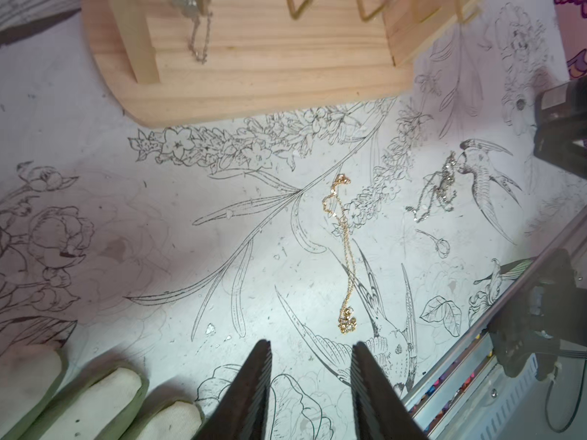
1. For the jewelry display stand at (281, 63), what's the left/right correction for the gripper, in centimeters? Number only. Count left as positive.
2.3
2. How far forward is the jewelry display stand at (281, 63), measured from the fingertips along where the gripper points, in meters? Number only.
0.153
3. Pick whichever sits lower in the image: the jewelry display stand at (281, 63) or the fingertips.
the fingertips
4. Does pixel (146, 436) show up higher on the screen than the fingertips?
no
